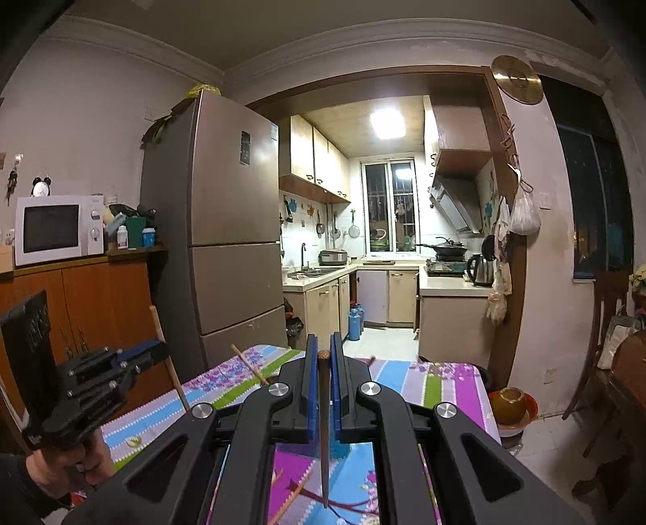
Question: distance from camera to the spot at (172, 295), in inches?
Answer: Somewhere near 37.9 in.

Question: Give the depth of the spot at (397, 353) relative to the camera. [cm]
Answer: Maybe 230.0 cm.

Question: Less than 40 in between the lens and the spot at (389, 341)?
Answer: No.

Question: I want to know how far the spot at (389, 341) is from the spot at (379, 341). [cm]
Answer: It comes to 11.3 cm.

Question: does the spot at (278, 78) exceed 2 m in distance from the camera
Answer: No.

